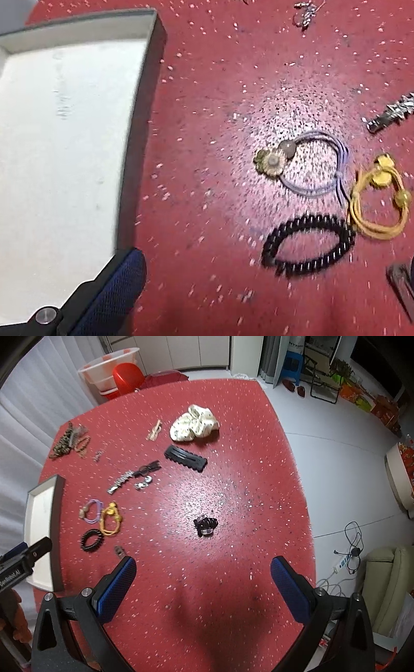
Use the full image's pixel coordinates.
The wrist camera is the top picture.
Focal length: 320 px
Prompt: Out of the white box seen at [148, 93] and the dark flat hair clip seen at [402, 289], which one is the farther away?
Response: The white box

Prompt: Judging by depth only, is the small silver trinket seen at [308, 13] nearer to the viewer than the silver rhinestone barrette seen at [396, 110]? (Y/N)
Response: N

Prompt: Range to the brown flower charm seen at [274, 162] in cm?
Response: 21.4 cm

